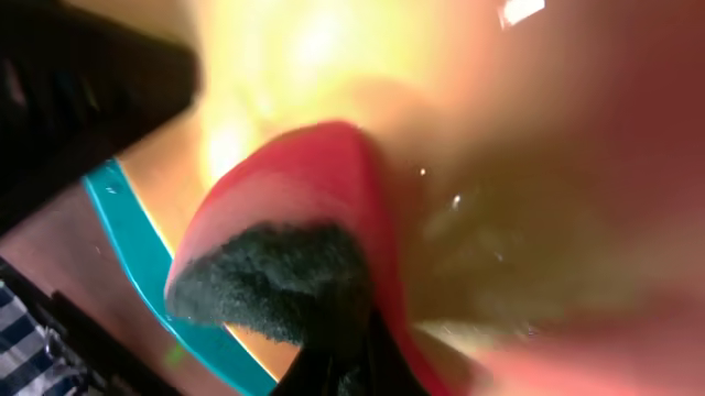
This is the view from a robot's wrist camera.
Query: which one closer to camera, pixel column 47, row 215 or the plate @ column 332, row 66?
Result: the plate @ column 332, row 66
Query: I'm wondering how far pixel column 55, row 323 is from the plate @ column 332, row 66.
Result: 441 millimeters
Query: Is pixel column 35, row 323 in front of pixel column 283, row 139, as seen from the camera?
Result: no
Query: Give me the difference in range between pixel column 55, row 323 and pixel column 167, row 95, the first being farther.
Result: 277 millimeters
